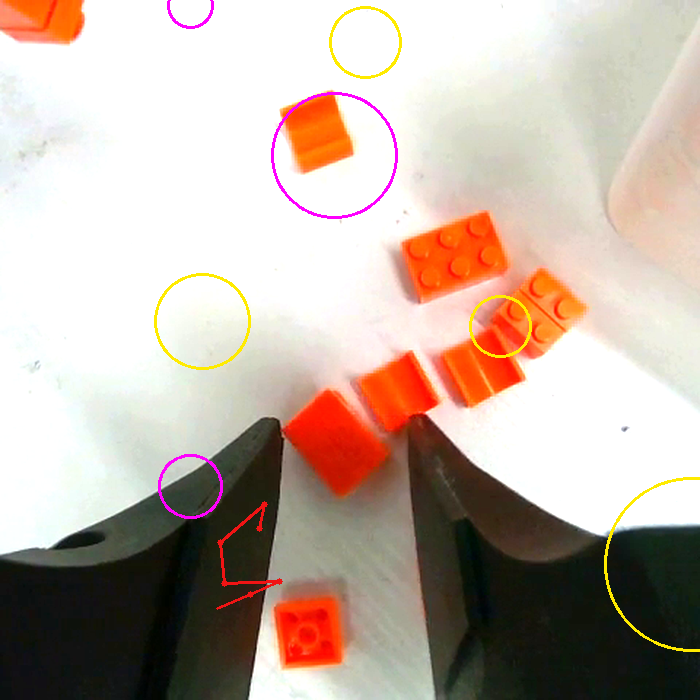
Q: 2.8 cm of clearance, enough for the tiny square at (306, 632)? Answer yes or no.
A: Yes
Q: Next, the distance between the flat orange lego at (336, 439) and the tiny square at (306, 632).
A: 5.0 cm
